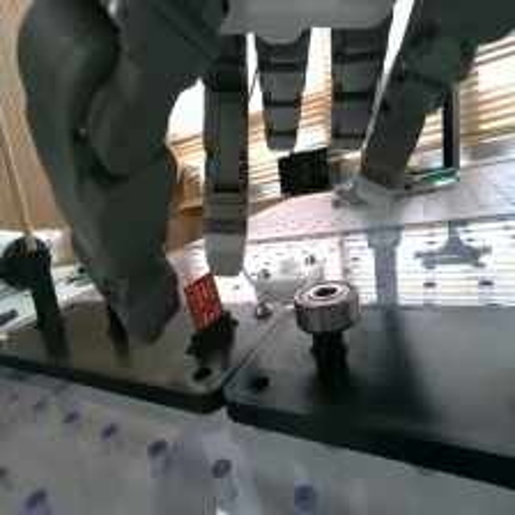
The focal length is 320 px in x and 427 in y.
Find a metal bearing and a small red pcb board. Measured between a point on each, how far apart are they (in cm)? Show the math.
Metal bearing: pixel (327, 306), depth ~ 10.8 cm
Small red pcb board: pixel (203, 295), depth ~ 14.8 cm
Offset across the image ~ 5.0 cm
Depth offset = 14.8 - 10.8 = 4.0 cm
Total distance = sqrt(offset across the image**2 + depth offset**2) = sqrt(5.0**2 + 4.0**2) = 6.4 cm
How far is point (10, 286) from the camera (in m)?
0.77
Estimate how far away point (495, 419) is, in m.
0.08
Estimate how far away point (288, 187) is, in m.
2.61
